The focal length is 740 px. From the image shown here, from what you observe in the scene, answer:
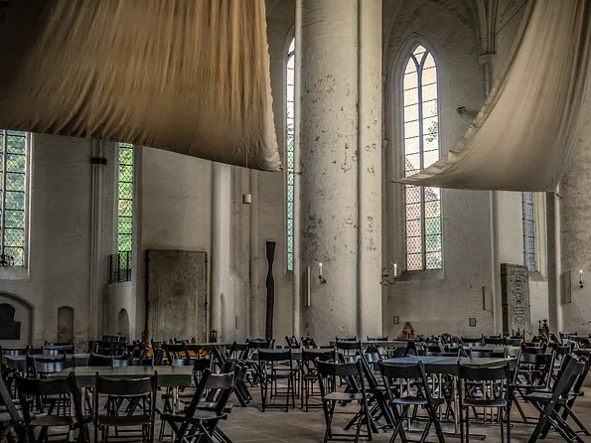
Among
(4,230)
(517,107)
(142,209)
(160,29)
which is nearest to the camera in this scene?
(160,29)

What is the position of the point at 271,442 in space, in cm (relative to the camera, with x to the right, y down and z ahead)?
(-22, 200, 667)

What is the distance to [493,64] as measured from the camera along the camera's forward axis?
20.4 meters

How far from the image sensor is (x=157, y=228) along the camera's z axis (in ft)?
57.8

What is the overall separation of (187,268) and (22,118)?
10.6 metres

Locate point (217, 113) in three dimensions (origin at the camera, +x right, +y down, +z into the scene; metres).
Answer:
(-0.83, -1.14, 7.96)

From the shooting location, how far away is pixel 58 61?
6.71 m

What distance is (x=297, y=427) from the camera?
25.0 feet

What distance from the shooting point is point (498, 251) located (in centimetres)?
1979

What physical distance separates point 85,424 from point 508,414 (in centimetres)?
332

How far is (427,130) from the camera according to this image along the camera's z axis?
22040 millimetres

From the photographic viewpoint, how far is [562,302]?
16983 mm

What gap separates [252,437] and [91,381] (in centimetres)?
194

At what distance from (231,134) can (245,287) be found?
13312mm

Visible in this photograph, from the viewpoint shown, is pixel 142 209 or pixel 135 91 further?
pixel 142 209

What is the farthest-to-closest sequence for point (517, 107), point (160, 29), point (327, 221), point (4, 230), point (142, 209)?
point (4, 230), point (142, 209), point (327, 221), point (517, 107), point (160, 29)

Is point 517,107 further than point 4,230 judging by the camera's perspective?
No

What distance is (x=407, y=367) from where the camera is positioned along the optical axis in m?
5.96

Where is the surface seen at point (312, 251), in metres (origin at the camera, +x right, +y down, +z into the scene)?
(0.32, 0.57, 13.95)

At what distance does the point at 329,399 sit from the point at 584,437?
239cm

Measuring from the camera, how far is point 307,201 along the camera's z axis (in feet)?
46.1

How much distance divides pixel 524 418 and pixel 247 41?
4726mm

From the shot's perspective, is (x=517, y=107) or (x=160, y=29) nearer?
(x=160, y=29)
